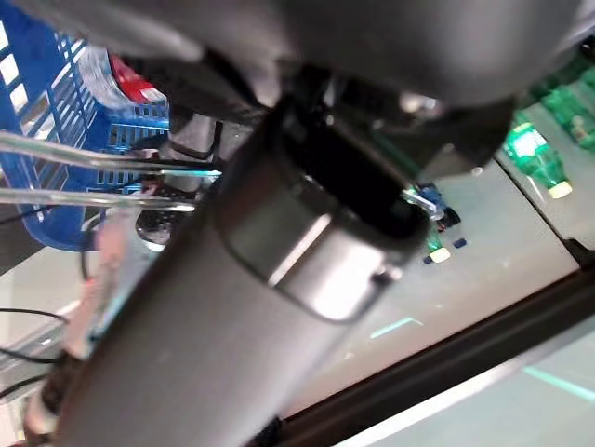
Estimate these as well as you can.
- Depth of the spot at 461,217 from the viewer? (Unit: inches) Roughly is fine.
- Close to 29in.
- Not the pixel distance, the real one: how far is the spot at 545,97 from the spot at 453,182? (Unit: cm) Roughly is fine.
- Somewhere around 32cm.
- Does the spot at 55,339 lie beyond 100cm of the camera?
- no
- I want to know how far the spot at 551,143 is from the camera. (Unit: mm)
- Its depth is about 710mm.
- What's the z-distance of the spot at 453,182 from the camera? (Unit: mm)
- Estimated at 753mm.
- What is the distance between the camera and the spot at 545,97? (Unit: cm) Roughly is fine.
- 71cm.
